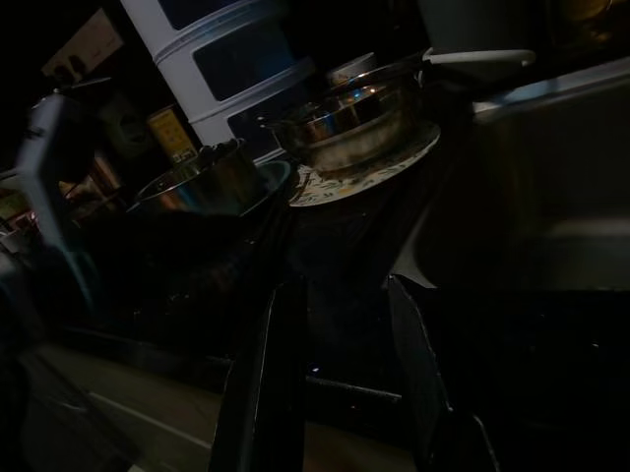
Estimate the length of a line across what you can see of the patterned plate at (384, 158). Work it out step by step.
True span ≈ 15.7 cm
Endpoints: (296, 191), (437, 140)
Apparent span = √((437 − 296)² + (191 − 140)²) = 150 px
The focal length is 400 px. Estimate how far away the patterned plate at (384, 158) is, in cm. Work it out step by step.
Depth = focal length × true span ÷ apparent span = 400 × 15.7 ÷ 150 = 41.9 cm
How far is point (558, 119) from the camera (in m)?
0.47
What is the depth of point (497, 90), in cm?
51.0
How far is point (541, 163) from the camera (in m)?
0.48
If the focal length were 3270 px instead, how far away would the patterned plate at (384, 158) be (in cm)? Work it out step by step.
Depth = focal length × true span ÷ apparent span = 3270 × 15.7 ÷ 150 = 342.3 cm
